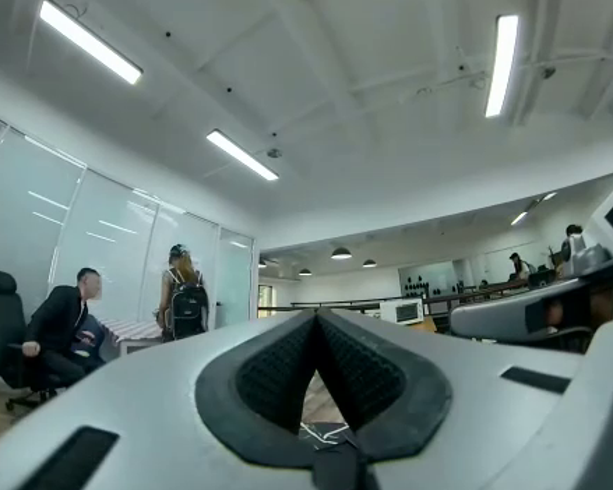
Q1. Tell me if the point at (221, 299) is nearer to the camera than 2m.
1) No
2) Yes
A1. 1) No

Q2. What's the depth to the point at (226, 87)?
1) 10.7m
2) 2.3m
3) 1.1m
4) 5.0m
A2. 2) 2.3m

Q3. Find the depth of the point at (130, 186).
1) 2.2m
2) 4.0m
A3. 1) 2.2m

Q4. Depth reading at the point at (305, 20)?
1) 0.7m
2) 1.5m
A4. 2) 1.5m

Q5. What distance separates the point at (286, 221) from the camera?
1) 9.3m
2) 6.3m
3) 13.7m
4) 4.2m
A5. 4) 4.2m

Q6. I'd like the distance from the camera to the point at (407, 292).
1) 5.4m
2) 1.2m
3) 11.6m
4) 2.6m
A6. 1) 5.4m

